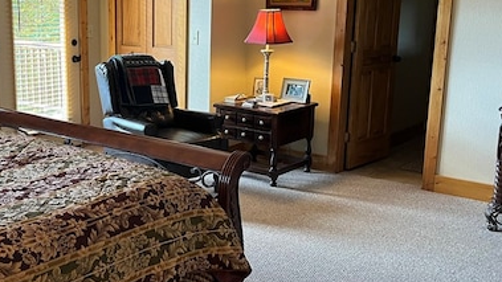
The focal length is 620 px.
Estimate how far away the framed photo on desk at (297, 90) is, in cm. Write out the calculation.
Endpoints: (281, 91), (309, 91)
Real span ~ 25.0 cm
Span in the image = 309 - 281 = 28 px
Distance from the camera = focal length * real span / span in the image = 620 * 25.0 / 28 = 553.6 cm
